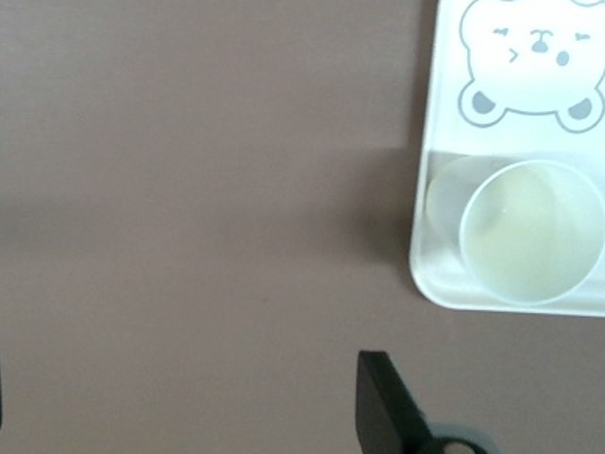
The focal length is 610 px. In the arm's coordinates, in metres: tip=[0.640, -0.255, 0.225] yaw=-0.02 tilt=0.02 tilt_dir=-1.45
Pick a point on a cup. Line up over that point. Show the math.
Cup: pixel (521, 221)
Going straight down, the gripper lands at: (199, 211)
Gap right in the image ≈ 0.203 m
Gap up in the image ≈ -0.007 m
Image right, in the arm's axes = (cos(yaw), sin(yaw)) = (cos(-0.02), sin(-0.02)) = (1.000, -0.020)
Image up, in the arm's axes = (-sin(yaw), cos(yaw)) = (0.020, 1.000)
Move = gap right · image right + gap up · image up = 0.203 · (1.000, -0.020) + (-0.007) · (0.020, 1.000) = (0.203, -0.011) m
Target = tip + move = (0.640, -0.255) + (0.203, -0.011) = (0.843, -0.266) m
Length of the move = √(0.203² + (-0.011)²) = 0.203 m
Already lined up (within 0.02 m)? 0.203 ≥ 0.02, so no
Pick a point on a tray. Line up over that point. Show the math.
Tray: pixel (574, 61)
Going straight down, the gripper lands at: (199, 211)
Gap right in the image ≈ 0.235 m
Gap up in the image ≈ 0.093 m
Image right, in the arm's axes = (cos(yaw), sin(yaw)) = (cos(-0.02), sin(-0.02)) = (1.000, -0.020)
Image up, in the arm's axes = (-sin(yaw), cos(yaw)) = (0.020, 1.000)
Move = gap right · image right + gap up · image up = 0.235 · (1.000, -0.020) + 0.093 · (0.020, 1.000) = (0.237, 0.088) m
Target = tip + move = (0.640, -0.255) + (0.237, 0.088) = (0.877, -0.167) m
Length of the move = √(0.237² + 0.088²) = 0.253 m
Already lined up (within 0.02 m)? 0.253 ≥ 0.02, so no
